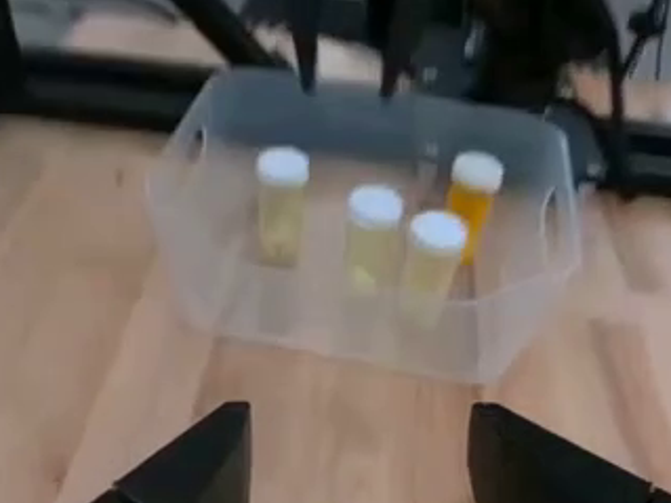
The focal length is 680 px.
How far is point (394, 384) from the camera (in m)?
0.340
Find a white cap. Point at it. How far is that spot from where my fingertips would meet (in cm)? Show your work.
Where the fingertips would meet: at (370, 428), depth ≈ 10.9 cm
White cap: at (480, 171), depth ≈ 36.1 cm
Ahead = object depth − fingertip depth = 36.1 − 10.9 = 25.2 cm
Right of the fingertips ≈ 8.3 cm
Down from the fingertips ≈ -9.3 cm
Straight-line distance = √(ahead² + right² + down²) = √(25.2² + 8.3² + (-9.3)²) = 28.1 cm
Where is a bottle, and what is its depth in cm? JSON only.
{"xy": [282, 163], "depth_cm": 35.1}
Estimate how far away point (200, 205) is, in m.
0.380
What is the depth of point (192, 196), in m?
0.366
